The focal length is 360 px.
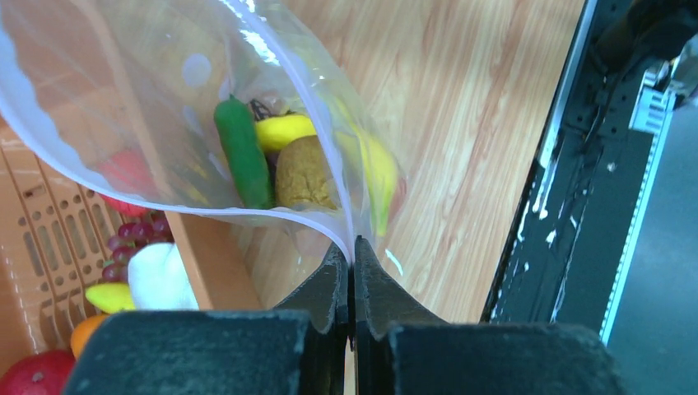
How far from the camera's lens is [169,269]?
31.4cm

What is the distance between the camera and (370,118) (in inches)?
16.06

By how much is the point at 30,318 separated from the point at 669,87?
76.1cm

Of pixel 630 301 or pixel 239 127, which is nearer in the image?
pixel 239 127

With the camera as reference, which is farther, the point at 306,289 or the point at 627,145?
the point at 627,145

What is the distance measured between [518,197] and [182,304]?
1.190 ft

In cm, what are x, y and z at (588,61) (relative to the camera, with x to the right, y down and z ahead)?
(27.3, -16.3, 41.0)

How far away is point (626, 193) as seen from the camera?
399 mm

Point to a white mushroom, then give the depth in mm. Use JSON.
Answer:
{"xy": [160, 276], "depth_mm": 311}

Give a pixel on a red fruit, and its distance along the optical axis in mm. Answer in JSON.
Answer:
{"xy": [33, 374], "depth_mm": 312}

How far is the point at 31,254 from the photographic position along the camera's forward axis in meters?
0.386

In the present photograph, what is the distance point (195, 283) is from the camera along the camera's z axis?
9.21 inches

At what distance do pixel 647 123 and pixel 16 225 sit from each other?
28.35 inches

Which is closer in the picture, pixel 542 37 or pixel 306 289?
pixel 306 289

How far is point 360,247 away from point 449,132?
0.321 meters

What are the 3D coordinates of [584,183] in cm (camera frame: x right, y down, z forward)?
(26.2, -1.9, 40.2)

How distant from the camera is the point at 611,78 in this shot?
404mm

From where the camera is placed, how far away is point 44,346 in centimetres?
37.3

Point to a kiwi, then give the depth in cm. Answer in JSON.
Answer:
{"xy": [304, 172], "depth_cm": 17.8}

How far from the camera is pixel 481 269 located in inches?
15.70
